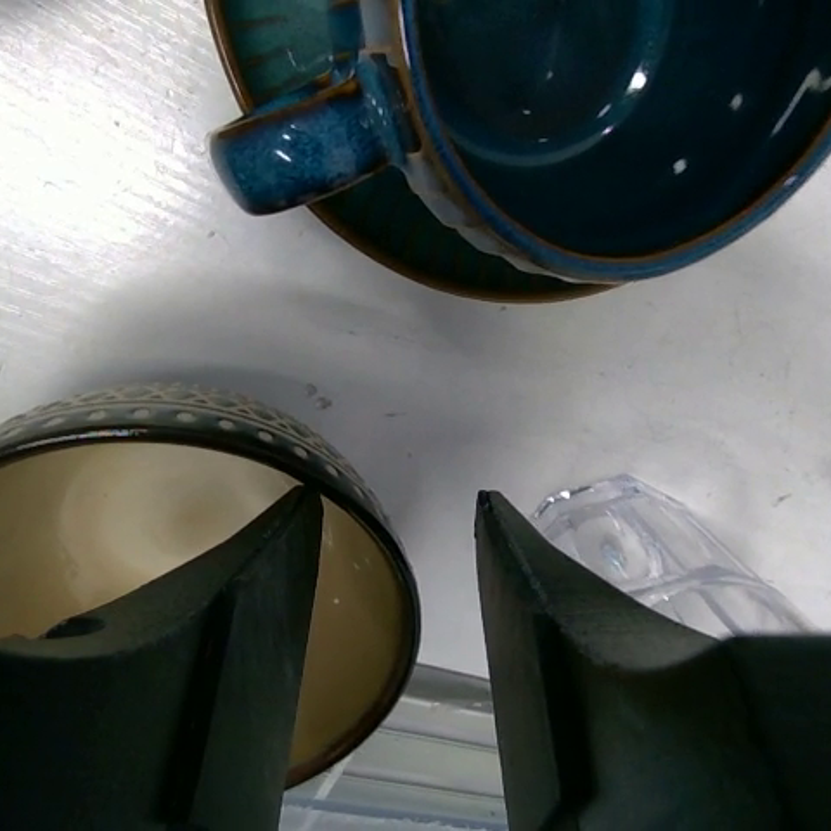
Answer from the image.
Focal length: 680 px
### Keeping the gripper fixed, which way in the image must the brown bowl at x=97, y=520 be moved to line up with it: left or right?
right

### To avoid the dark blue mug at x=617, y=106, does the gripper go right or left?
left

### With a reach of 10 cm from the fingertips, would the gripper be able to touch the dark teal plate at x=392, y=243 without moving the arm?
yes

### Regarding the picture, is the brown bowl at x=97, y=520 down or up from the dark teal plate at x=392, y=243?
down

